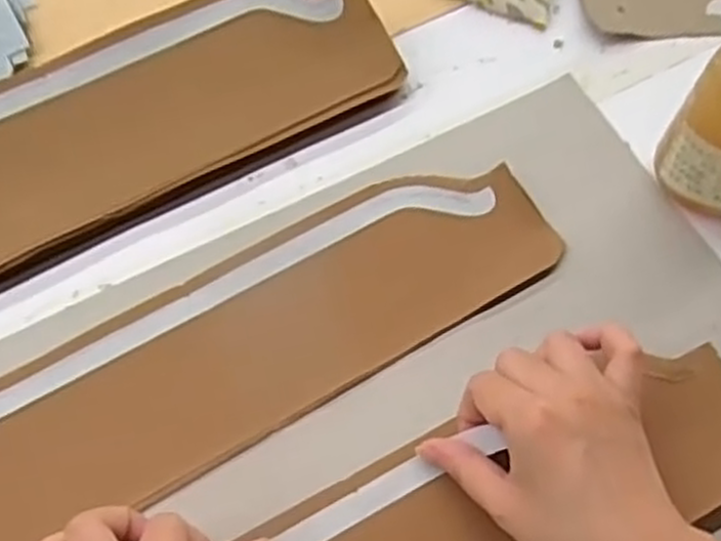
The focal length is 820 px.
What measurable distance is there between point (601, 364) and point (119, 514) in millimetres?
245

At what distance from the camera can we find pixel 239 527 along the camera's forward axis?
404 mm

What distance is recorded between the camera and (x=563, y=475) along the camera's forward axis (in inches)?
13.65

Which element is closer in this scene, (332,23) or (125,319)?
(125,319)

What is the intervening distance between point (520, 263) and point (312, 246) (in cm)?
12.7

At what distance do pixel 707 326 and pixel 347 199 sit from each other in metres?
0.228

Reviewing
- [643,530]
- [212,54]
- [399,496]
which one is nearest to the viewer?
[643,530]

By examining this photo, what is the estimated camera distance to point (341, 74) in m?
0.554

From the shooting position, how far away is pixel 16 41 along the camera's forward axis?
0.590 metres

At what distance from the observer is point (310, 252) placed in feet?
1.653

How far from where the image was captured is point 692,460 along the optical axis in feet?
1.348

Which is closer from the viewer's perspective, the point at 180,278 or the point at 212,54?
the point at 180,278

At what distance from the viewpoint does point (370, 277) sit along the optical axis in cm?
50.1

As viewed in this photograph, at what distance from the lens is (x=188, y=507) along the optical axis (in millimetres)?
412

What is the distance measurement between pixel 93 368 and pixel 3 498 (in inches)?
3.35

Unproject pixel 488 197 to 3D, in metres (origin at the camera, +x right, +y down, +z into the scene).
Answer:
(0.079, -0.044, 0.509)

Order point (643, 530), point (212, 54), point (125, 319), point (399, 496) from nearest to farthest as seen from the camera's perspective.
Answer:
point (643, 530)
point (399, 496)
point (125, 319)
point (212, 54)

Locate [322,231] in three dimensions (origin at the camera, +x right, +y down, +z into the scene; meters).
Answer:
(-0.023, -0.023, 0.512)

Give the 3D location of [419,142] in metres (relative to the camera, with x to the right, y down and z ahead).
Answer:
(0.039, -0.081, 0.543)

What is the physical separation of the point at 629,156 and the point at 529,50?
0.340ft

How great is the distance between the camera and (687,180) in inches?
19.03

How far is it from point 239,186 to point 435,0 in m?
0.197

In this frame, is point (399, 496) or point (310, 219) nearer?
point (399, 496)
